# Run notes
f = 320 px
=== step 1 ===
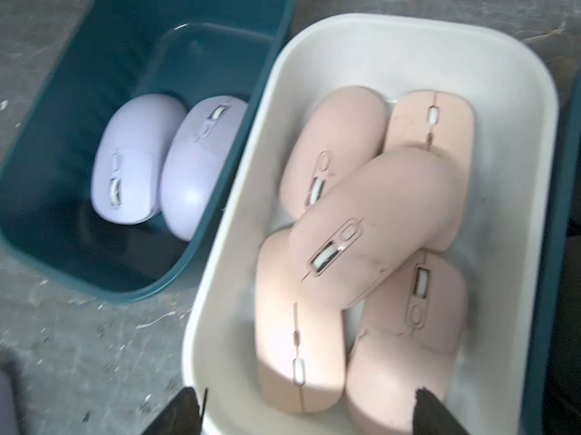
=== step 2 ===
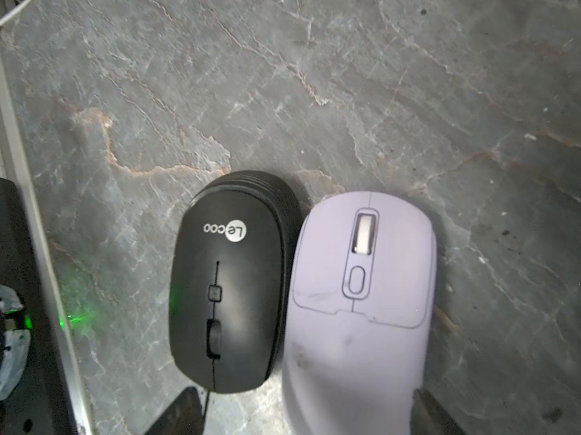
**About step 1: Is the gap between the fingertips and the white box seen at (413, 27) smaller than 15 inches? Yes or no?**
yes

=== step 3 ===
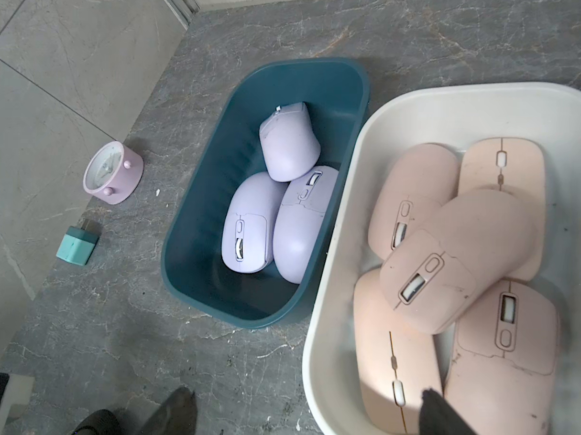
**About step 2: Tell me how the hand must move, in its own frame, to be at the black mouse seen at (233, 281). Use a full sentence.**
The fingertips will meet the black mouse seen at (233, 281) after a gripper-frame move of 1.3 inches left, 0.1 inches up and 2.0 inches forward.

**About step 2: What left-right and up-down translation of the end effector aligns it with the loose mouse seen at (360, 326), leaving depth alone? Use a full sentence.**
To center the loose mouse seen at (360, 326) on the tool axis, the gripper moves 0.7 inches right and 0.1 inches up.

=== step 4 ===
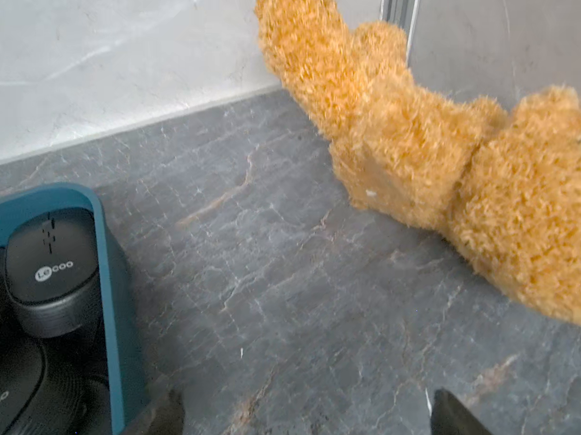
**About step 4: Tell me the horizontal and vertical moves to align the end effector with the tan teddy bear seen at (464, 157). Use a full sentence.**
To face the tan teddy bear seen at (464, 157) head-on, the hand should translate 3.9 inches right and 1.1 inches up.

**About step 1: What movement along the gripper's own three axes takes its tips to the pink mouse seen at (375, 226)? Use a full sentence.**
The displacement from the fingertips to the pink mouse seen at (375, 226) in the end-effector frame is 1.3 inches right, 0.3 inches up and 3.5 inches forward.

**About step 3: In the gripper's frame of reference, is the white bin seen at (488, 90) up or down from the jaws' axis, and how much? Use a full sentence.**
Measured in the wrist cam image, the white bin seen at (488, 90)'s vertical distance from the end effector's aim line is 2.5 inches up.

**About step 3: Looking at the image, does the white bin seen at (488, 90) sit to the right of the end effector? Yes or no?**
yes

